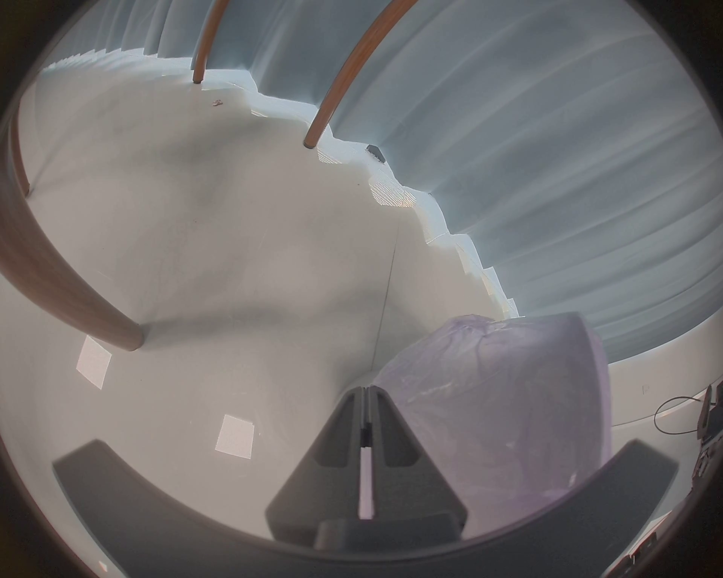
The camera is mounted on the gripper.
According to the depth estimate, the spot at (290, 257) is 10 inches from the camera.
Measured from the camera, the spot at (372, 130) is 15 inches away.
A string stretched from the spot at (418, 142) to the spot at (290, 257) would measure 14 inches.
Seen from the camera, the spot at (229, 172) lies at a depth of 9 inches.
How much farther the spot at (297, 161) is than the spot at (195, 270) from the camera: 6 inches.
